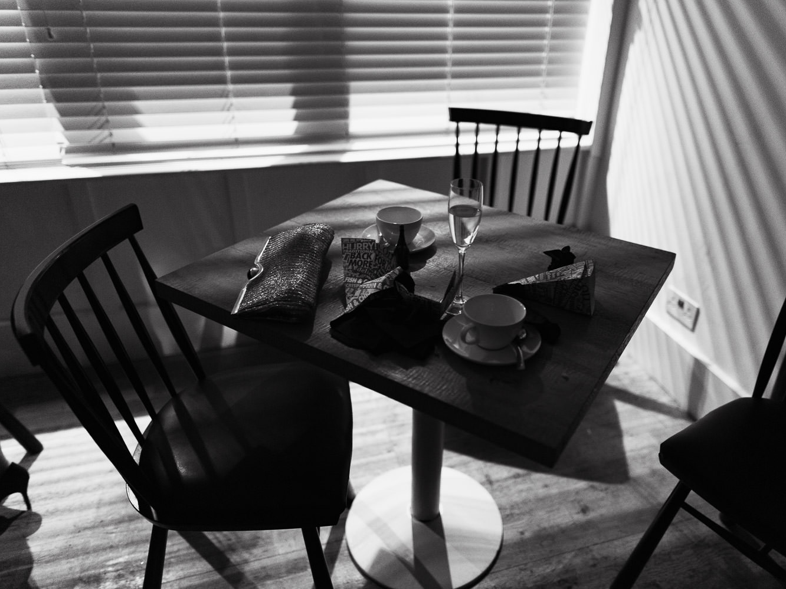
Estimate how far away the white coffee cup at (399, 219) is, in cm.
136.0
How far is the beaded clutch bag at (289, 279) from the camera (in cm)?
115.6
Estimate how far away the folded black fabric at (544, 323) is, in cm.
106.4
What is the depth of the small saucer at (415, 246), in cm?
140.5
